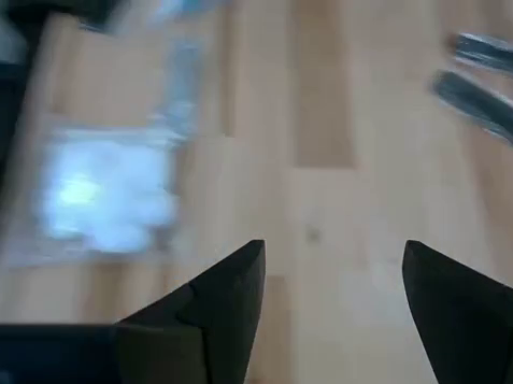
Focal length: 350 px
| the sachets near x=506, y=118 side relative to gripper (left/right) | right |
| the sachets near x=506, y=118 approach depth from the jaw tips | 0.187 m |
